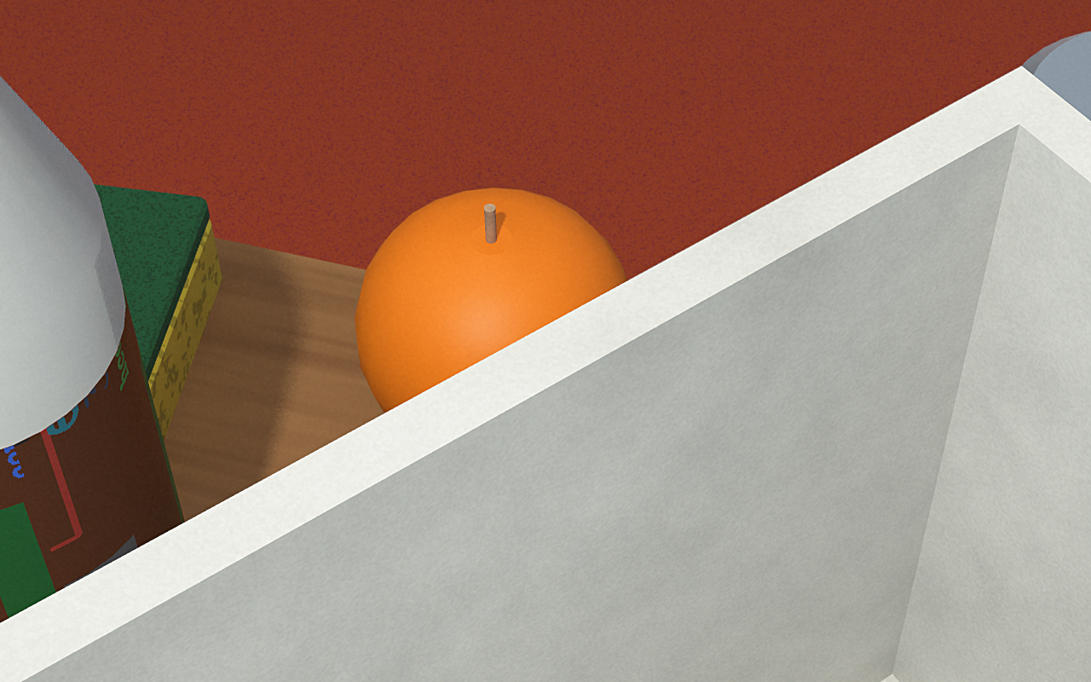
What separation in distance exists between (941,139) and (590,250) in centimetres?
15.3

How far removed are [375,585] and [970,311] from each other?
0.120 m

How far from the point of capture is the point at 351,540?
0.281 meters

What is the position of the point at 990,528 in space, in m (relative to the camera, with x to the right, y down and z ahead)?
(0.083, 0.035, 0.382)

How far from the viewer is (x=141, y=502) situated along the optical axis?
388mm

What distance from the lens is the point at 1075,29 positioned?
164.3 centimetres

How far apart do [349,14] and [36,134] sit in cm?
135.2

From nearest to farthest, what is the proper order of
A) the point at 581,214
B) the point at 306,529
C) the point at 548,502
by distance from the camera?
the point at 306,529, the point at 548,502, the point at 581,214

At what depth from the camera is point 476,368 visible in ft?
0.944

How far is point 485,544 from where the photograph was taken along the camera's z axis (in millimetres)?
304

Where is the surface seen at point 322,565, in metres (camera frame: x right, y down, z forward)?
(-0.031, 0.031, 0.281)

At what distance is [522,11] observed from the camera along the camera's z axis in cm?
166.5

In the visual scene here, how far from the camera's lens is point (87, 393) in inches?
13.99

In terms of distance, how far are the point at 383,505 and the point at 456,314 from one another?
0.167m

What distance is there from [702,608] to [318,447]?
6.00 inches

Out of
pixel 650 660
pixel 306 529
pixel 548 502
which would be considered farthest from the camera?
pixel 650 660

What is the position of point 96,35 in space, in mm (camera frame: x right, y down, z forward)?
(-362, -247, 1653)

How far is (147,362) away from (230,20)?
123.2cm

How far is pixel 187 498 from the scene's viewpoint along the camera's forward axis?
18.97 inches

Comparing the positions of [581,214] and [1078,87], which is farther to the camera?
[581,214]

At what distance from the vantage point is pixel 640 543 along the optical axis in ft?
1.094

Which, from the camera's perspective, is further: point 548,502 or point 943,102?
point 943,102

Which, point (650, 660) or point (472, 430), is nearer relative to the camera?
point (472, 430)
